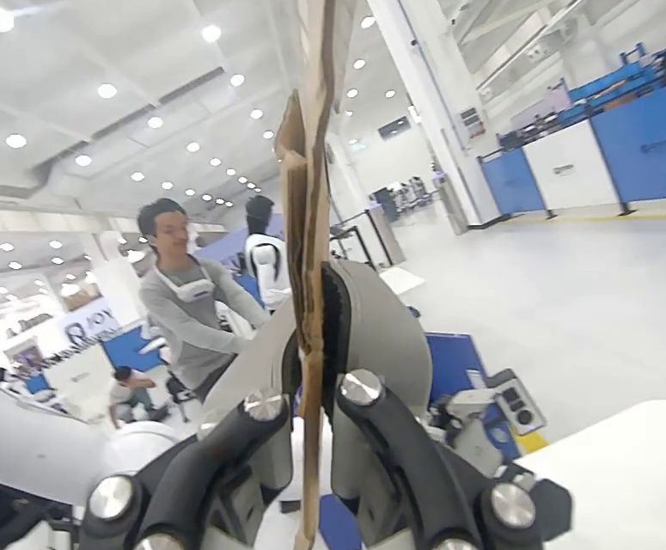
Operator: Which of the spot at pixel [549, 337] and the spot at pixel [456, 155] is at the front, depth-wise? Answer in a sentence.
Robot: The closer one is the spot at pixel [549, 337].
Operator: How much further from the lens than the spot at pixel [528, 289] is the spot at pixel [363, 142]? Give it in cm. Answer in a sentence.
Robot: Depth difference is 329 centimetres.
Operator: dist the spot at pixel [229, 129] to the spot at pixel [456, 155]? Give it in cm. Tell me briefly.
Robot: Looks like 371 centimetres.
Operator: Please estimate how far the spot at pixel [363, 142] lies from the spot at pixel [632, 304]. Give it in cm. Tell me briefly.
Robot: 501 centimetres or so.
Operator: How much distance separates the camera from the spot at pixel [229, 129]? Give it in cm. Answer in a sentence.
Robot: It's 690 centimetres away.
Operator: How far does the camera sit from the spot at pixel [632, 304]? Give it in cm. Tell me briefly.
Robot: Around 258 centimetres.
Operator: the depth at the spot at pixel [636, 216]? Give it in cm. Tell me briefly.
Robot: Roughly 417 centimetres.
